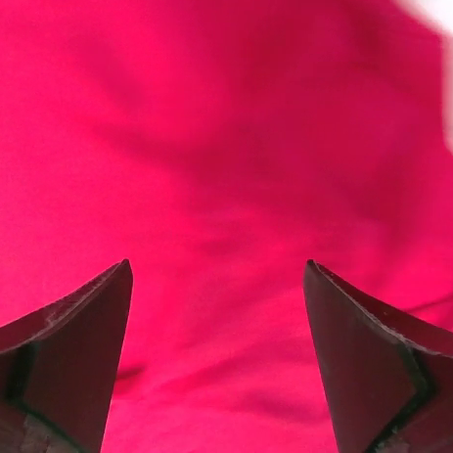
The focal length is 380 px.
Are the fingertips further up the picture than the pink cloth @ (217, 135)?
No.
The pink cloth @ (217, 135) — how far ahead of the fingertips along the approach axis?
About 2.1 inches.
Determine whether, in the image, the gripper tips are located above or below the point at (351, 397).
Above.
